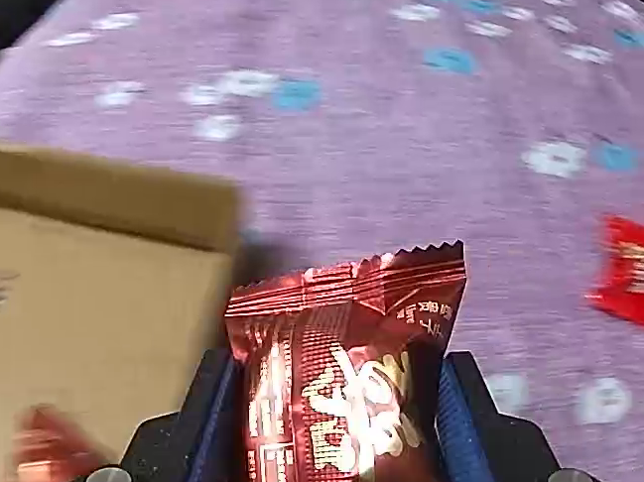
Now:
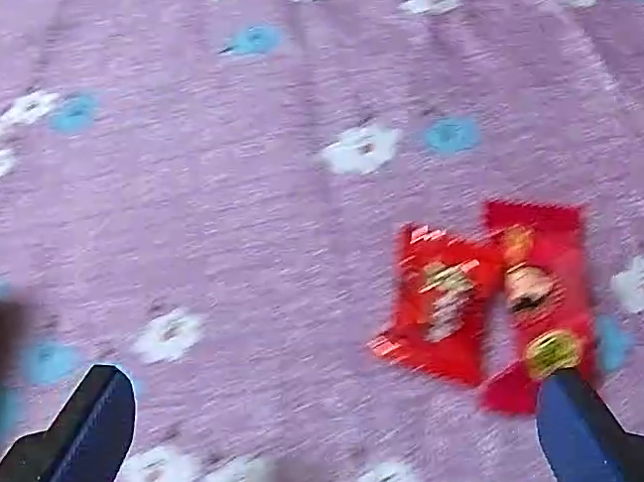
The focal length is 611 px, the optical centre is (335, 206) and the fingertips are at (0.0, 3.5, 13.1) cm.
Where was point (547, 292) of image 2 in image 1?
out of view
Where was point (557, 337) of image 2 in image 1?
out of view
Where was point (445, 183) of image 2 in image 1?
[619, 191]
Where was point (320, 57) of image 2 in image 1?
[506, 83]
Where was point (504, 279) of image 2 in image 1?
out of view
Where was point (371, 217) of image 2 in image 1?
[571, 209]
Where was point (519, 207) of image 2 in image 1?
out of view
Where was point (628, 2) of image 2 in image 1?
out of view
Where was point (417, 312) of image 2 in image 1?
[622, 272]
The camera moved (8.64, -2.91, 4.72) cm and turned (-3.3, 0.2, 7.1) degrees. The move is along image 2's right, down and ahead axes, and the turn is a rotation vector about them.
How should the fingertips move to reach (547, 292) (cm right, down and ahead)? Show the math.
In image 1: out of view, so can't triangulate
Depth by eye ≈ 15.8 cm
Right of the camera ≈ 5.8 cm
Down from the camera ≈ 2.3 cm
Offset = (right, down, depth) - fingertips = (5.8, 2.3, 15.8) - (0.0, 3.5, 13.1) = (5.8, -1.2, 2.7) cm
Between the fingers? no
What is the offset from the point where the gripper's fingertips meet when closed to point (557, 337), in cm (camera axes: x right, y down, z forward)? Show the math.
In image 1: out of view, so can't triangulate
Depth by eye ≈ 14.8 cm
Right of the camera ≈ 5.7 cm
Down from the camera ≈ 3.4 cm
Offset = (right, down, depth) - fingertips = (5.7, 3.4, 14.8) - (0.0, 3.5, 13.1) = (5.7, -0.1, 1.7) cm
Between the fingers? no
